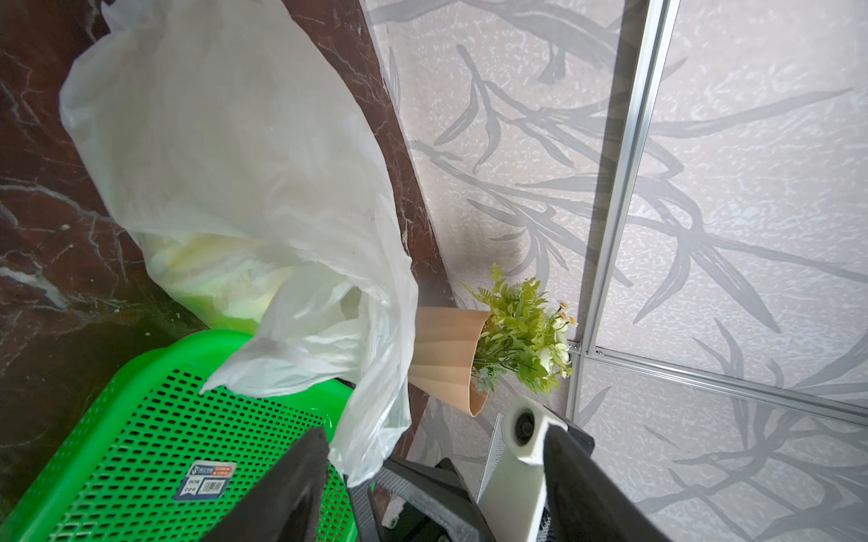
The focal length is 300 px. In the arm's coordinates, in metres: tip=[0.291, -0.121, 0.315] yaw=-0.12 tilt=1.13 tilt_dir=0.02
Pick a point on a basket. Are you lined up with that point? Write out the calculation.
Basket: pixel (104, 490)
Spot straight below the gripper: (57, 281)
Gap right in the image ≈ -0.023 m, after correcting for the viewing angle (in raw pixels, the point is right of the landing spot)
Gap up in the image ≈ -0.167 m
Image right, in the arm's axes = (cos(yaw), sin(yaw)) = (cos(-0.12), sin(-0.12)) = (0.993, -0.120)
Image up, in the arm's axes = (-sin(yaw), cos(yaw)) = (0.120, 0.993)
Move = gap right × image right + gap up × image up = -0.023 × (0.993, -0.120) + (-0.167) × (0.120, 0.993) = (-0.043, -0.163) m
Goal = tip + move = (0.291, -0.121) + (-0.043, -0.163) = (0.248, -0.284) m
Length of the move = √((-0.043)² + (-0.163)²) = 0.169 m
Lined up (within 0.02 m)? 0.169 ≥ 0.02, so no
